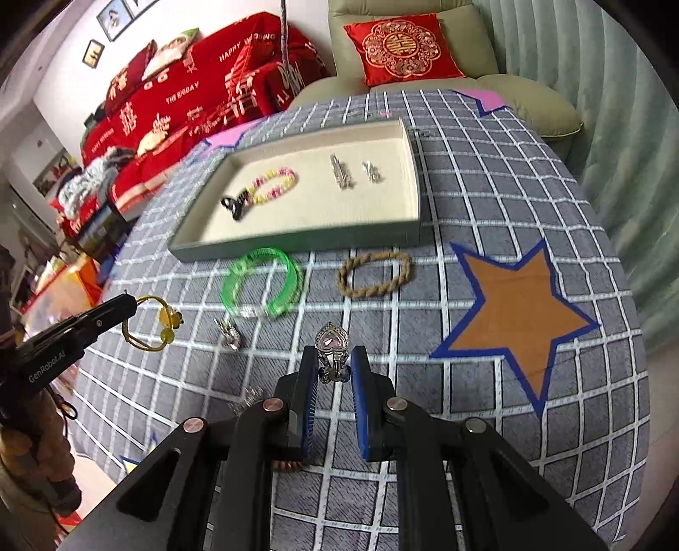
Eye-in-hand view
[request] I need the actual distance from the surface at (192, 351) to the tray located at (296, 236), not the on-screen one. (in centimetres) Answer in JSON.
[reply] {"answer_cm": 15.4}
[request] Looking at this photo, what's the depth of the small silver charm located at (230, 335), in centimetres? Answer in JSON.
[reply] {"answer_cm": 22.5}
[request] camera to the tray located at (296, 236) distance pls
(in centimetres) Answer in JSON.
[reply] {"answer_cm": 22.9}
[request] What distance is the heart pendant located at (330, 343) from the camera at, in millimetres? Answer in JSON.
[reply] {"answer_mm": 127}
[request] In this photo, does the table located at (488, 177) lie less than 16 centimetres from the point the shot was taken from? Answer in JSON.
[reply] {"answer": false}
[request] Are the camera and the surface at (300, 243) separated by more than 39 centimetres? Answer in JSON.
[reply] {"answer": false}
